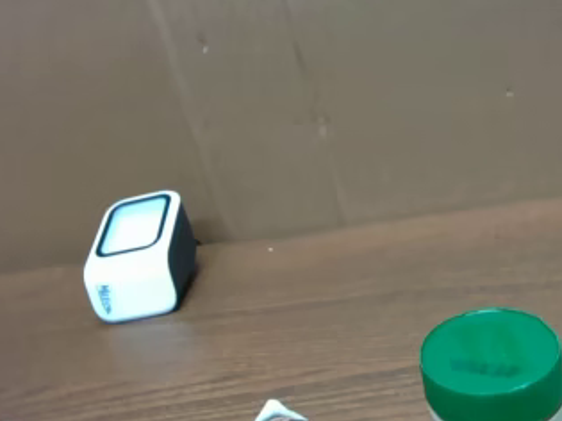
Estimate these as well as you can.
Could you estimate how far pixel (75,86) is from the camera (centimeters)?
Somewhere near 69.6 cm.
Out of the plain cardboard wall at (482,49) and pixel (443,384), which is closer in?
It looks like pixel (443,384) is nearer.
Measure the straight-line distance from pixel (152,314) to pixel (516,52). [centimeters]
My estimate is 43.2 cm.
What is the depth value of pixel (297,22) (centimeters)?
Roughly 58.6 cm.
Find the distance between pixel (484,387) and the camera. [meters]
I'd say 0.242 m.
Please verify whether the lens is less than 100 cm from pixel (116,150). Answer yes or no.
Yes
